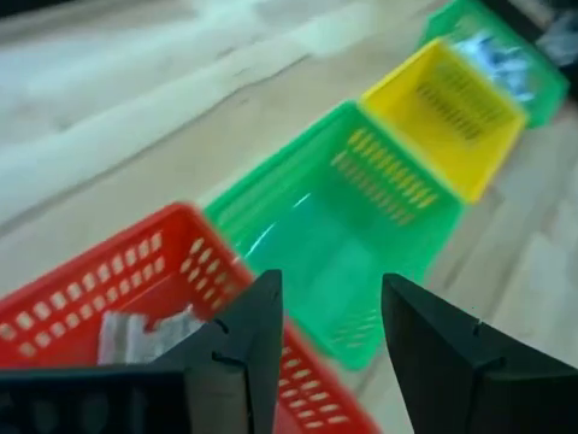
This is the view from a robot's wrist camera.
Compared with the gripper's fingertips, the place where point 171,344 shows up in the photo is lower.
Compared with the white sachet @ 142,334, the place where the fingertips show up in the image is higher.
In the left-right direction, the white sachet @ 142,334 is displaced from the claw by 9 cm to the left.
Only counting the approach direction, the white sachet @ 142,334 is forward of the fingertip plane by 7 cm.
